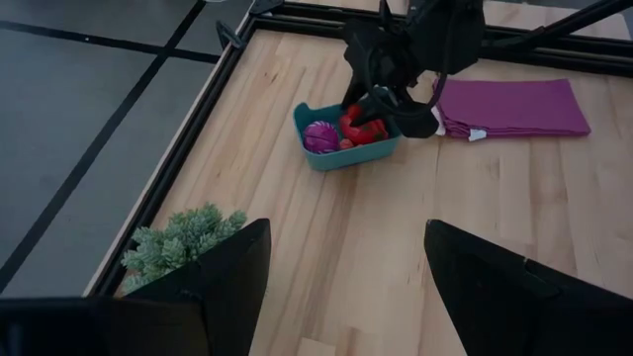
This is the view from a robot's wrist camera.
When adding a border on one side to centre the purple cloth @ (509, 107), which side gets the border, left or right?
=> right
Turn this picture through a full turn: is the purple cloth @ (509, 107) then on the right or left of it?
=> right
